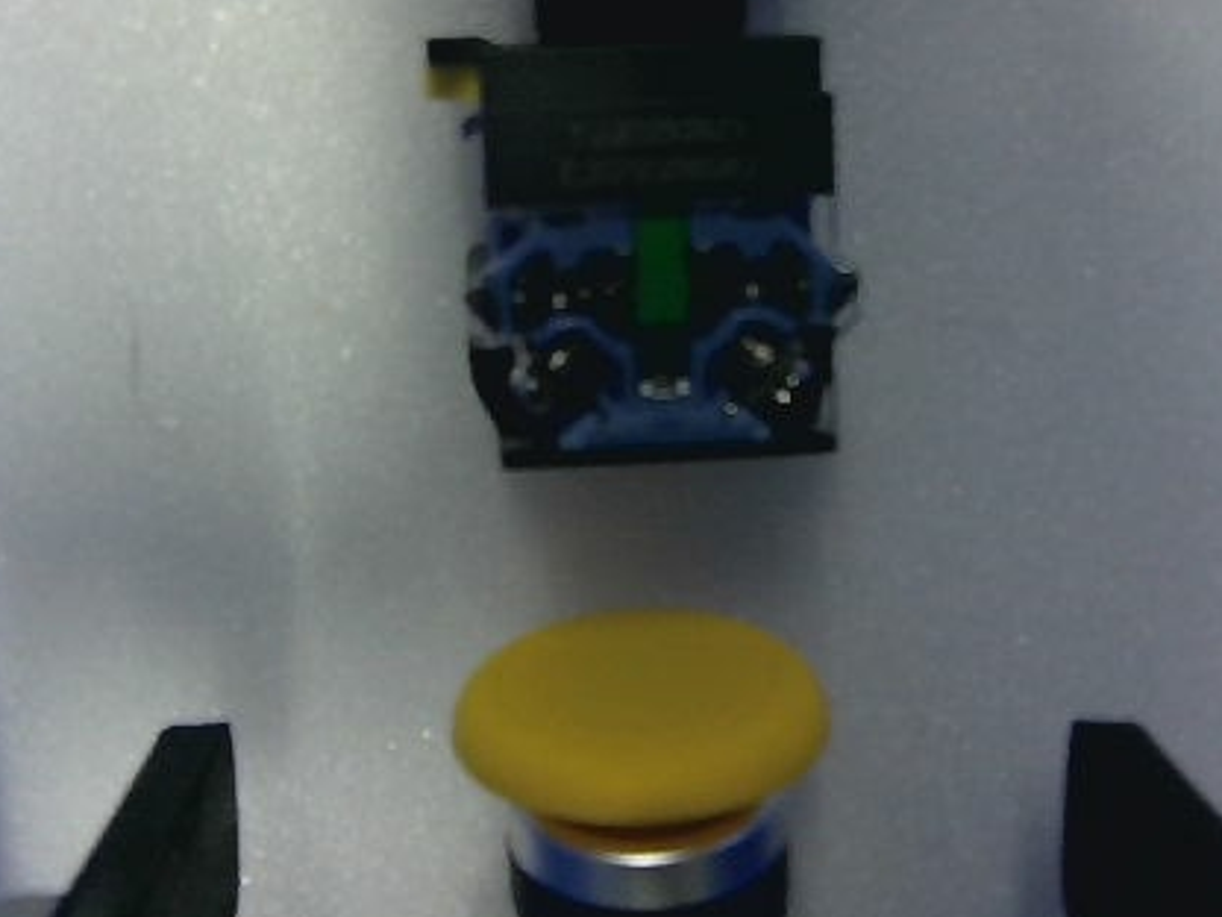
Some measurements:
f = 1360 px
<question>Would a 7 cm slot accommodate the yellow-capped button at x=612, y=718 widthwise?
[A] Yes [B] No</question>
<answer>[A]</answer>
